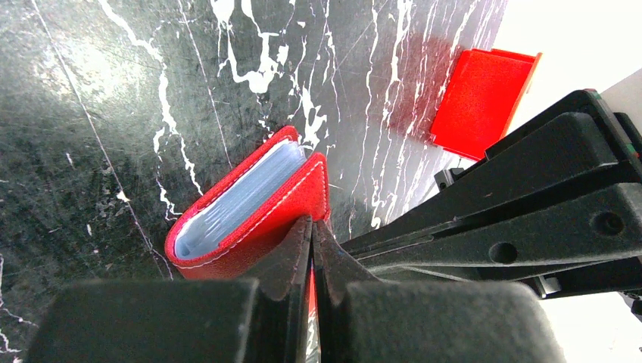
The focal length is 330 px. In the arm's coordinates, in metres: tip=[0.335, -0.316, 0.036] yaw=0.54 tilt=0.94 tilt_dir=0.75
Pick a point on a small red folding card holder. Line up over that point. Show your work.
Small red folding card holder: pixel (300, 200)
Going straight down, the gripper lands at: (265, 198)
Error right in the image ≈ -0.006 m (as if seen from straight overhead; perspective puts the point's pixel right of the landing spot)
Error up in the image ≈ 0.019 m
Image right, in the arm's axes = (cos(yaw), sin(yaw)) = (cos(0.54), sin(0.54)) = (0.858, 0.514)
Image up, in the arm's axes = (-sin(yaw), cos(yaw)) = (-0.514, 0.858)
Move = error right × image right + error up × image up = -0.006 × (0.858, 0.514) + 0.019 × (-0.514, 0.858) = (-0.015, 0.013) m
New position = tip + move = (0.335, -0.316) + (-0.015, 0.013) = (0.320, -0.303) m
Distance to move = √((-0.015)² + 0.013²) = 0.01985 m
Lined up before the move (within 0.02 m)? 0.01985 < 0.02, so yes
